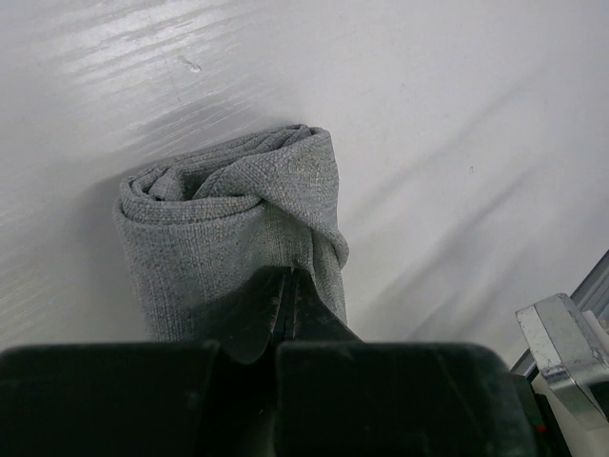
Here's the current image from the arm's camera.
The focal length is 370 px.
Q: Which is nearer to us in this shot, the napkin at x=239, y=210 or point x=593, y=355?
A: The napkin at x=239, y=210 is nearer.
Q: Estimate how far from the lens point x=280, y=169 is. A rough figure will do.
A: Around 11 centimetres.
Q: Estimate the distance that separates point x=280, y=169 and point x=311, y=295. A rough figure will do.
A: Somewhere around 4 centimetres.
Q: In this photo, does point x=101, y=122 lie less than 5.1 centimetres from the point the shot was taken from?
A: no
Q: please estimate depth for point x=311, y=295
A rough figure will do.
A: The depth is 11 centimetres.
